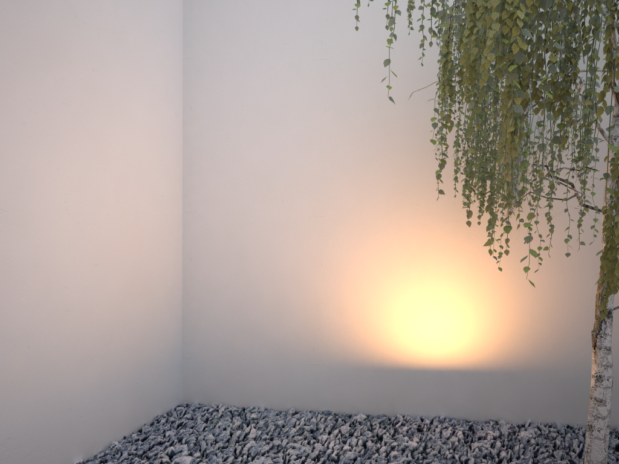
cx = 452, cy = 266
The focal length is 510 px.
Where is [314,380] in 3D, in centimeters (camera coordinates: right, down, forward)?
(-81, 68, 302)

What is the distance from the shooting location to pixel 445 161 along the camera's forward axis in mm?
2492

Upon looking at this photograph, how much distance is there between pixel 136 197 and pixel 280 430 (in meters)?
1.43

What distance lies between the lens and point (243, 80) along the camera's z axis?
9.51 feet

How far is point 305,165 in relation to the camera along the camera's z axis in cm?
292

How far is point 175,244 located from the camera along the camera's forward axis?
2937mm

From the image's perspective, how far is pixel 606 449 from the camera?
2.34 metres

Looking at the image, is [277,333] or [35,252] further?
[277,333]

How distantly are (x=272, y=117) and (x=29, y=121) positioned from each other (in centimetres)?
115

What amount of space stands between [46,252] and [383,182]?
5.11 ft

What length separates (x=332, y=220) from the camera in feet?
9.62

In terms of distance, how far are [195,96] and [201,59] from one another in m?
0.21

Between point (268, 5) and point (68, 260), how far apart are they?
1.69 metres

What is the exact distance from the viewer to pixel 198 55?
2.91 meters

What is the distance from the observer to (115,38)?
7.85ft

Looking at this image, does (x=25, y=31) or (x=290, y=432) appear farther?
(x=290, y=432)

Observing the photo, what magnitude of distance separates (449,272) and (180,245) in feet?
5.24

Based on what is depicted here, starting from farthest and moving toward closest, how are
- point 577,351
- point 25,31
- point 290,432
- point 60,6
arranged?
point 577,351 > point 290,432 > point 60,6 > point 25,31

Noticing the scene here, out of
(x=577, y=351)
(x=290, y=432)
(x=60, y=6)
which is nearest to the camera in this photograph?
(x=60, y=6)

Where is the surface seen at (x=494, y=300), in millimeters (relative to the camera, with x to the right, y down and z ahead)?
(241, 196, 2903)

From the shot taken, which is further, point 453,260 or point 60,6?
point 453,260

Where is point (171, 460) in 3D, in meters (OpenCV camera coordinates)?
(-1.31, 0.92, 2.40)

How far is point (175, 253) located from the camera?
9.65 feet
